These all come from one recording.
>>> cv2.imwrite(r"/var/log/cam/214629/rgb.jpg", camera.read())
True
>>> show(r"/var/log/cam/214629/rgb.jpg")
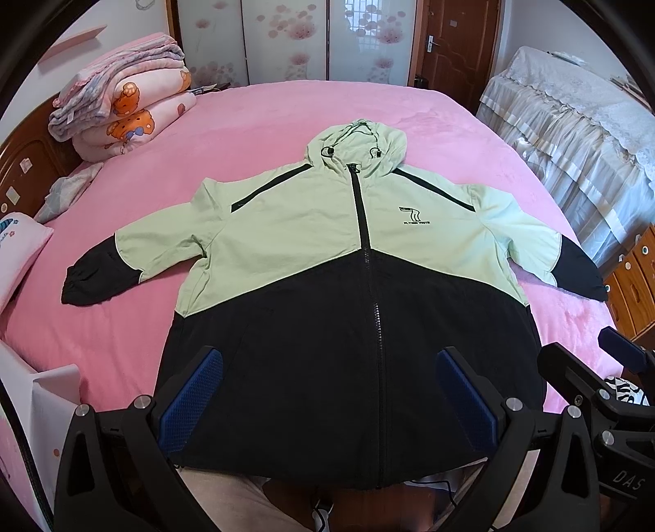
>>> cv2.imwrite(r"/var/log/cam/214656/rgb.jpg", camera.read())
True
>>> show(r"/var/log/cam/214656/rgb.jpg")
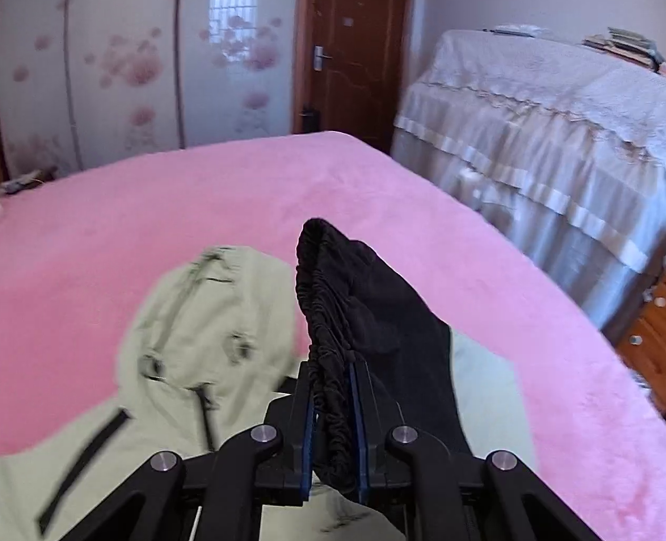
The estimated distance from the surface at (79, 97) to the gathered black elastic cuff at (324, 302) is 2.163 meters.
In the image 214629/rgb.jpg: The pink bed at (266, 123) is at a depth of 0.767 meters.
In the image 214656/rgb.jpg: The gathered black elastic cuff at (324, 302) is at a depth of 0.139 meters.
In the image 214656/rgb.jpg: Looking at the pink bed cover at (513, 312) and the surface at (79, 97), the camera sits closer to the pink bed cover at (513, 312).
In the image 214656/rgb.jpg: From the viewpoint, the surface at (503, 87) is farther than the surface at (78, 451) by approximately 0.920 meters.
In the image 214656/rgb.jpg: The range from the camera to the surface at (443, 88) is 1.490 meters.
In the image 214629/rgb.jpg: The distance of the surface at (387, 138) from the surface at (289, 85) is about 1.041 meters.
